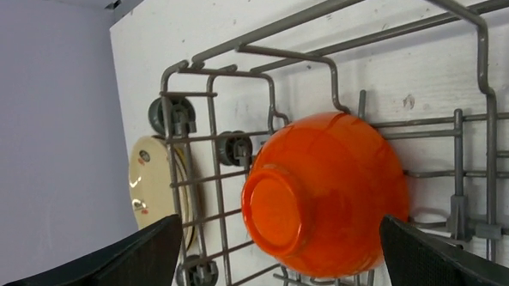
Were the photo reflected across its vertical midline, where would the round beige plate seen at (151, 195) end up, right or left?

Right.

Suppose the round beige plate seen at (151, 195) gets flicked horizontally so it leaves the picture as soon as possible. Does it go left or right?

Left.

